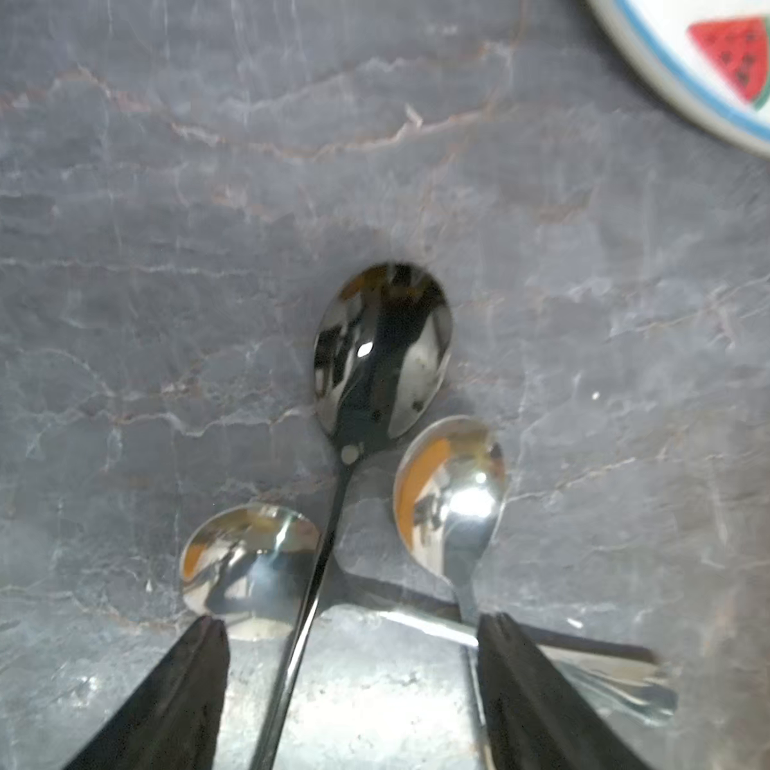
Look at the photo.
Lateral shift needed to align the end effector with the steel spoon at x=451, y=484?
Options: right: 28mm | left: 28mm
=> right: 28mm
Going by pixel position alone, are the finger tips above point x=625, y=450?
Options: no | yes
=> no
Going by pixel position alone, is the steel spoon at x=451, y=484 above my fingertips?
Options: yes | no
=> yes
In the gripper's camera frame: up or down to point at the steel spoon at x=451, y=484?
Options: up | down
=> up
